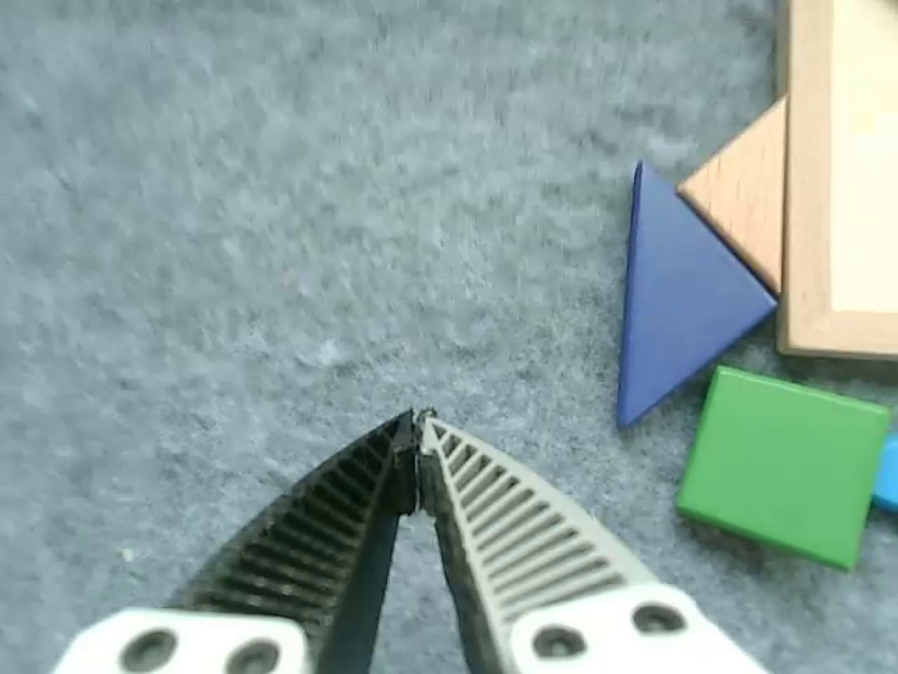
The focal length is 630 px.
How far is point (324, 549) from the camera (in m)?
0.091
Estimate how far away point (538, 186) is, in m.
0.168
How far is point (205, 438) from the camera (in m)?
0.170
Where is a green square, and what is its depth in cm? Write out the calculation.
Location: (780, 473)
Opposite edges: (764, 539), (802, 386)
Size in the image = √((802 - 764)² + (539 - 386)²) = 158 px
Real size ≈ 3.4 cm
Distance = focal length · real size / size in the image = 630 · 3.4 / 158 = 13.6 cm
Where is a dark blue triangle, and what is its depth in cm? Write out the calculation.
Location: (693, 295)
Opposite edges: (626, 294), (774, 305)
Size in the image = √((774 - 626)² + (305 - 294)²) = 148 px
Real size ≈ 3.3 cm
Distance = focal length · real size / size in the image = 630 · 3.3 / 148 = 14.0 cm
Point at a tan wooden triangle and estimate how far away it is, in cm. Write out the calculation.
Location: (737, 190)
Opposite edges: (679, 192), (783, 195)
Size in the image = √((783 - 679)² + (195 - 192)²) = 104 px
Real size ≈ 2.4 cm
Distance = focal length · real size / size in the image = 630 · 2.4 / 104 = 14.5 cm
